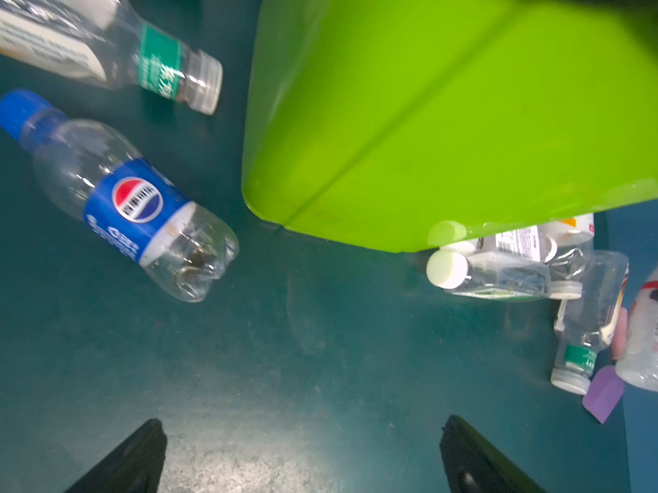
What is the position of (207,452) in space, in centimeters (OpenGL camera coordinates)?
(-9.6, -15.2, -19.8)

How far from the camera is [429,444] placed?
0.997ft

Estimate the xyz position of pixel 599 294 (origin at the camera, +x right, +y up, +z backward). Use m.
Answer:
(0.381, -0.066, -0.429)

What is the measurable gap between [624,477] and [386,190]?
2.223 ft

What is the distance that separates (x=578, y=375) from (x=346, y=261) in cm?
37.6

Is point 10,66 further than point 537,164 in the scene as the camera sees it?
Yes

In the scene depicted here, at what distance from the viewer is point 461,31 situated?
0.091 metres

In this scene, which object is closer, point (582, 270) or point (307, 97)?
point (307, 97)

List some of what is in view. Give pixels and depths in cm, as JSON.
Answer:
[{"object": "blue-capped cola bottle", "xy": [126, 201], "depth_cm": 15.9}]

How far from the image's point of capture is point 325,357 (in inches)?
10.38

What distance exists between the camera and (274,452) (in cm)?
22.3

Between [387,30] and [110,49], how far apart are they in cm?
19.0

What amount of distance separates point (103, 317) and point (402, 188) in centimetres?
22.6

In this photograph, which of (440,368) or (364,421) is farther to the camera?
(440,368)

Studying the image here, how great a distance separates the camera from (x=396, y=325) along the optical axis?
313 millimetres

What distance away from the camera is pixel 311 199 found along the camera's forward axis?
0.208 meters

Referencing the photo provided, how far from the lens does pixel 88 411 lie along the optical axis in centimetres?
16.8

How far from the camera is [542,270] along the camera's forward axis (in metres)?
0.354
